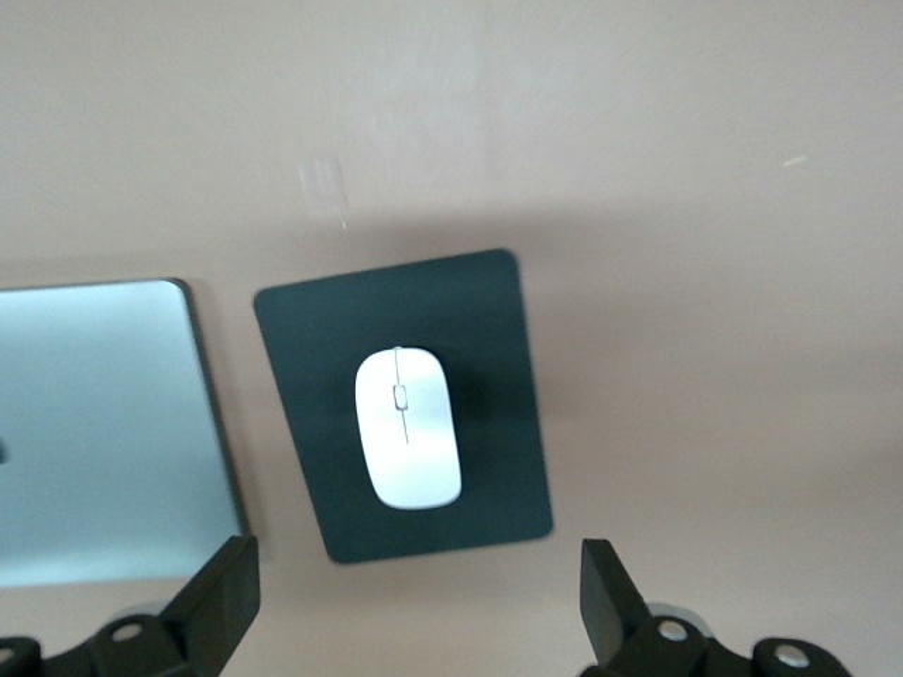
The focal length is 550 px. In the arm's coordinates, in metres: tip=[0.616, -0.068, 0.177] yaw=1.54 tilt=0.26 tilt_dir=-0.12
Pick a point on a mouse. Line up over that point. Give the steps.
Mouse: pixel (408, 428)
Spot straight below the gripper: (445, 342)
Offset right in the image ≈ -0.025 m
Offset up in the image ≈ -0.057 m
Image right, in the arm's axes = (cos(yaw), sin(yaw)) = (cos(1.54), sin(1.54)) = (0.031, 1.000)
Image up, in the arm's axes = (-sin(yaw), cos(yaw)) = (-1.000, 0.031)
Move = offset right × image right + offset up × image up = -0.025 × (0.031, 1.000) + (-0.057) × (-1.000, 0.031) = (0.056, -0.027) m
Target = tip + move = (0.616, -0.068) + (0.056, -0.027) = (0.672, -0.095) m
Length of the move = √(0.056² + (-0.027)²) = 0.062 m
Already lined up (within 0.02 m)? 0.062 ≥ 0.02, so no
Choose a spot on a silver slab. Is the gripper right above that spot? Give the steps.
Silver slab: pixel (100, 422)
Spot straight below the gripper: (445, 342)
Offset right in the image ≈ -0.224 m
Offset up in the image ≈ -0.048 m
Image right, in the arm's axes = (cos(yaw), sin(yaw)) = (cos(1.54), sin(1.54)) = (0.031, 1.000)
Image up, in the arm's axes = (-sin(yaw), cos(yaw)) = (-1.000, 0.031)
Move = offset right × image right + offset up × image up = -0.224 × (0.031, 1.000) + (-0.048) × (-1.000, 0.031) = (0.041, -0.225) m
Target = tip + move = (0.616, -0.068) + (0.041, -0.225) = (0.657, -0.293) m
Length of the move = √(0.041² + (-0.225)²) = 0.229 m
Lined up (within 0.02 m)? 0.229 ≥ 0.02, so no
